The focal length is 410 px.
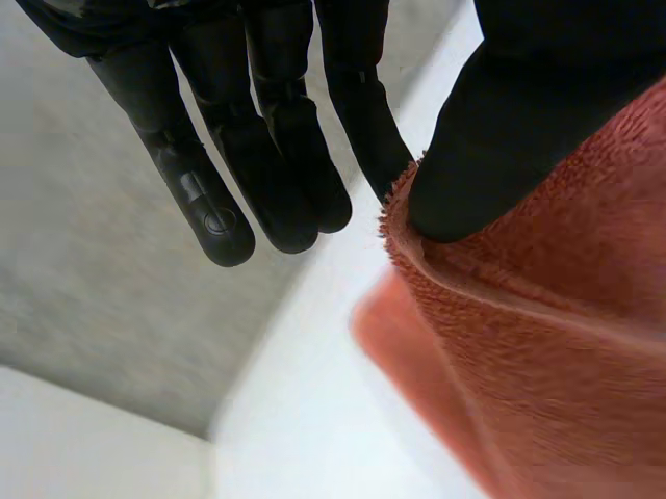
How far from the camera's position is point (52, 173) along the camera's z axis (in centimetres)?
54.8

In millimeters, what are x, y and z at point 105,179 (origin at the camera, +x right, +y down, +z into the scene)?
(-321, -104, 570)

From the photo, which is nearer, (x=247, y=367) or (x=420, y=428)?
(x=420, y=428)

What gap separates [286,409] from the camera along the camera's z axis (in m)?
0.464

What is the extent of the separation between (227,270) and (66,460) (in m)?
0.310

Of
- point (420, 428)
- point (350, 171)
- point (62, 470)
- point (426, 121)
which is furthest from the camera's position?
point (350, 171)

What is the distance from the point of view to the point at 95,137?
0.558m

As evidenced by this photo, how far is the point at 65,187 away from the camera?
55.6 cm

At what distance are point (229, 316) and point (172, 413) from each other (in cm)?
18.0

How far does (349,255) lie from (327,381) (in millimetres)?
183

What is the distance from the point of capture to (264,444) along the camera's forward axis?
46.3cm

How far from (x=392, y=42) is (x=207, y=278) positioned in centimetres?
48.9

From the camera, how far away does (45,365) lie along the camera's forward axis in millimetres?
582

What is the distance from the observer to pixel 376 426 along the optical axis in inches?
12.56

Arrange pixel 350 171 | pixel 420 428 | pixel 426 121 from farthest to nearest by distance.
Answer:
pixel 350 171 > pixel 426 121 > pixel 420 428

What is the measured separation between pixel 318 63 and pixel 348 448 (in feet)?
1.811

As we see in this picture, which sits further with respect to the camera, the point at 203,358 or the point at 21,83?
the point at 203,358

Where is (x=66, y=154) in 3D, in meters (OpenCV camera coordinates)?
(-0.364, -0.134, 0.550)

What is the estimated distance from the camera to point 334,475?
1.086 feet

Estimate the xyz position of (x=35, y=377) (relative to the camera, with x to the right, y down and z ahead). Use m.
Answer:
(-0.419, 0.176, 0.569)

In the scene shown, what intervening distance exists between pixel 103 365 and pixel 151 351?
0.069 metres

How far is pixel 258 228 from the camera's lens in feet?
2.121

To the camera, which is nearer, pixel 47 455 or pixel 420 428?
pixel 420 428
